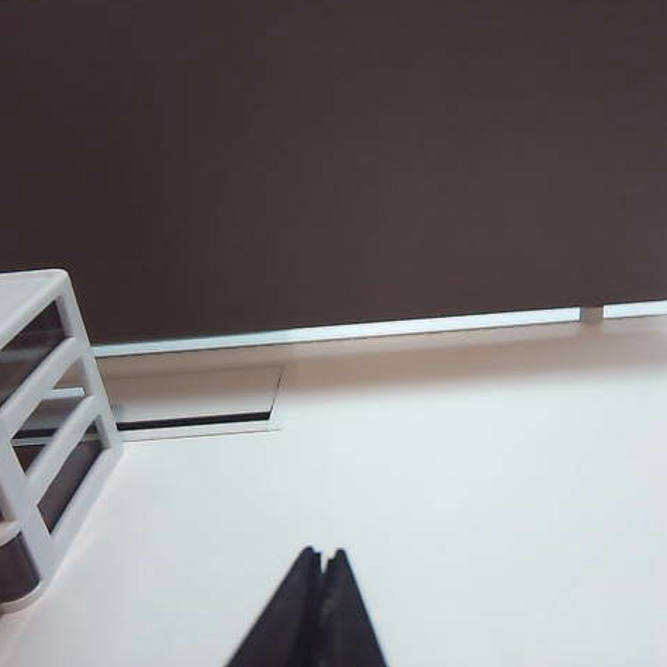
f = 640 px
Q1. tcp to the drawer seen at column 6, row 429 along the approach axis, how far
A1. ~22 cm

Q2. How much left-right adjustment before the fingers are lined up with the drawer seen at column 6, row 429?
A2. 22 cm to the left

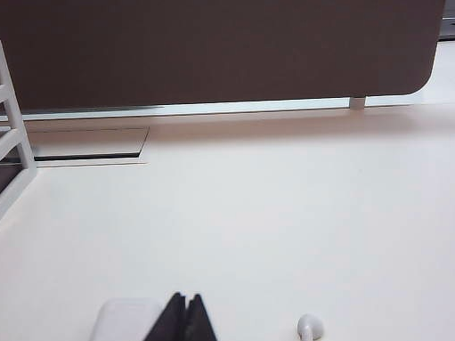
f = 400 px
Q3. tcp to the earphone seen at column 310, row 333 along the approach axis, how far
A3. ~11 cm

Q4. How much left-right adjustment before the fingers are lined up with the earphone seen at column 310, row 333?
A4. 6 cm to the right

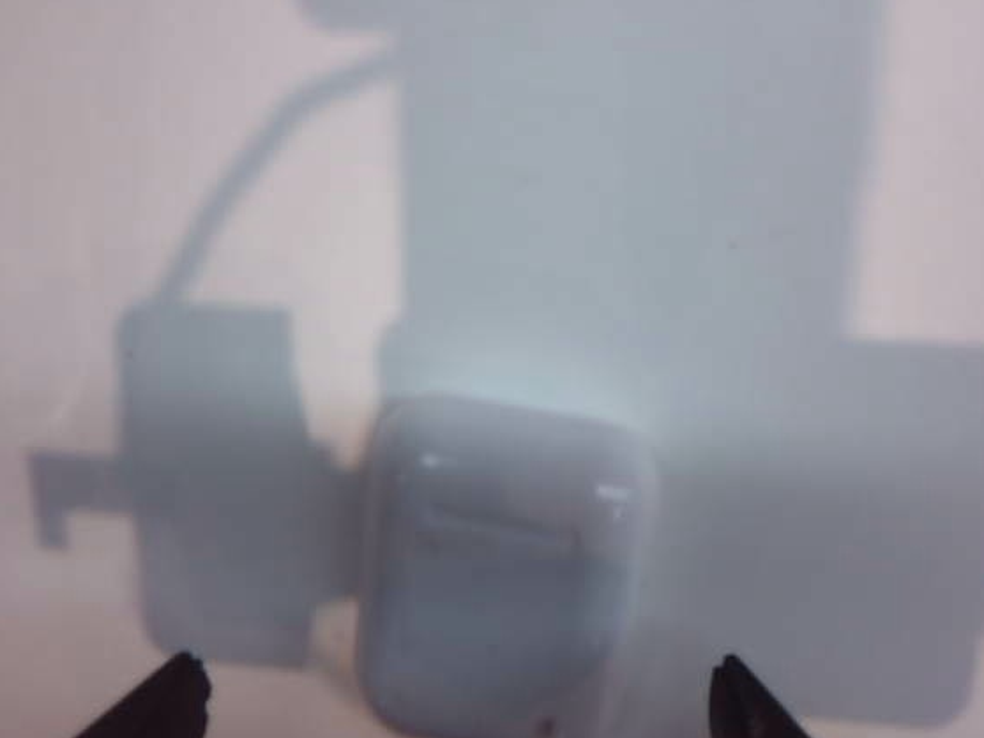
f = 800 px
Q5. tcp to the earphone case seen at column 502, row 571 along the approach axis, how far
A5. ~3 cm

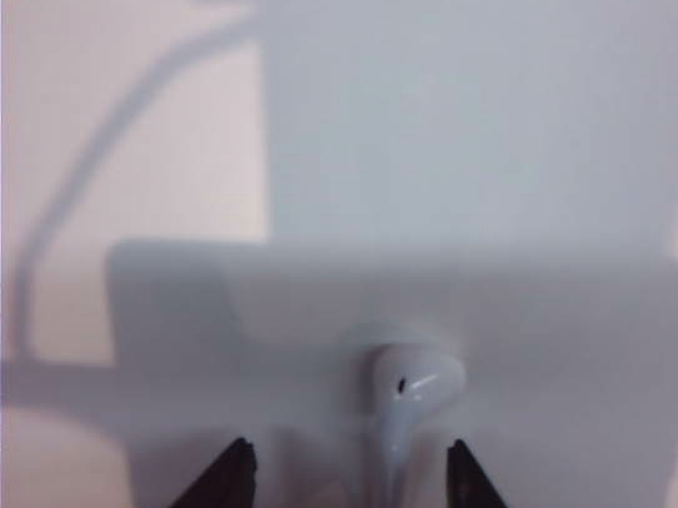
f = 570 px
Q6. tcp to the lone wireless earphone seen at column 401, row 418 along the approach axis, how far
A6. ~1 cm

